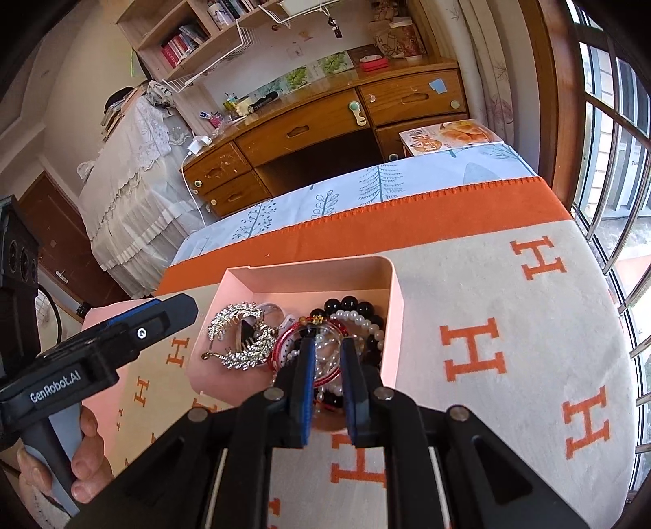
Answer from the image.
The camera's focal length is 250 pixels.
Q1. Say whether the spot at pixel x=249, y=373 sits closer to the lens than the spot at pixel x=309, y=393 does. (yes/no)
A1. no

Q2. Between the spot at pixel x=501, y=230 and the spot at pixel x=217, y=363, which is nearer the lens? Tell me briefly.
A2. The spot at pixel x=501, y=230, I think.

Q3. The spot at pixel x=145, y=161 vs the spot at pixel x=419, y=382, which is nearer the lens? Answer in a sentence.
A3. That's the spot at pixel x=419, y=382.

Q4. Distance of the spot at pixel x=515, y=284 from the lens? Answer in metres. Answer in a sentence.
A4. It's roughly 0.161 metres from the lens.

Q5. What's the 3D distance the spot at pixel x=249, y=373 to the spot at pixel x=145, y=161? Answer in metres. Tell me briefly.
A5. Roughly 1.273 metres in a straight line.

Q6. How far does the spot at pixel x=501, y=230 sit from the spot at pixel x=419, y=382? Answer in metres. Tell me briefly.
A6. Around 0.162 metres, point to point.

